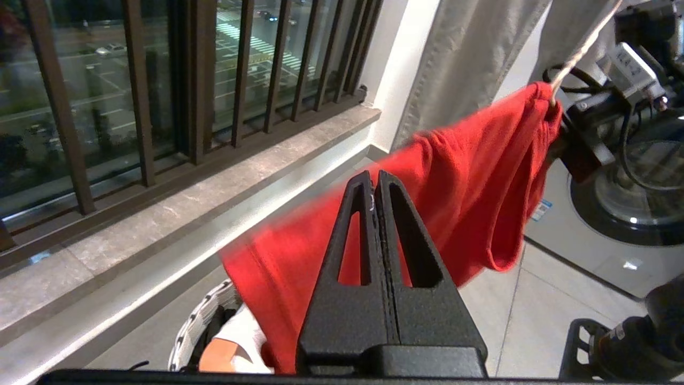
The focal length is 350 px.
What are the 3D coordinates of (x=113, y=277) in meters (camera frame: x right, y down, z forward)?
(-0.445, 0.159, 0.660)

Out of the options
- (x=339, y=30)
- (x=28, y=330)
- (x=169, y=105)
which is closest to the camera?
(x=28, y=330)

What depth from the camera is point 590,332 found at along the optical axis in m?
0.579

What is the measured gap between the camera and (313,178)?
1.295 m

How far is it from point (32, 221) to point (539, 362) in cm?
136.3

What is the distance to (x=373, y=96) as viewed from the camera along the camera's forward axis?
4.684 ft

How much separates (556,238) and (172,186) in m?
1.475

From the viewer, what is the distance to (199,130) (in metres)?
0.803

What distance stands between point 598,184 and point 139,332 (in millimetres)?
1551

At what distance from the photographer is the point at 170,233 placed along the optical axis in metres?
0.742

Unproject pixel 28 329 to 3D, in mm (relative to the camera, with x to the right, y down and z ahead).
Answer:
(-514, 220, 556)

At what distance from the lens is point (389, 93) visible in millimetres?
1428

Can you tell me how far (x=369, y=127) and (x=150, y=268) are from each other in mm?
1019

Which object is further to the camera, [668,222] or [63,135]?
[668,222]

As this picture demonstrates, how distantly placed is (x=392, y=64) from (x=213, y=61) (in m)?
0.780

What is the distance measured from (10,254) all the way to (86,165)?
0.630 feet

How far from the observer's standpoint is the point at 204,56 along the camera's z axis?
0.749 meters

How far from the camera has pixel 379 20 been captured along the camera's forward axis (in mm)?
1270

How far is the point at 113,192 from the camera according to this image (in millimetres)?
714

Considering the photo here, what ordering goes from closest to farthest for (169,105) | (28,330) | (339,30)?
(28,330), (169,105), (339,30)

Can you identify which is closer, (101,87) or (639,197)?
(101,87)

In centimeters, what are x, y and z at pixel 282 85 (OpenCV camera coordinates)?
(-18.8, -33.7, 106.7)

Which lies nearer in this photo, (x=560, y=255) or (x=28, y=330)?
(x=28, y=330)
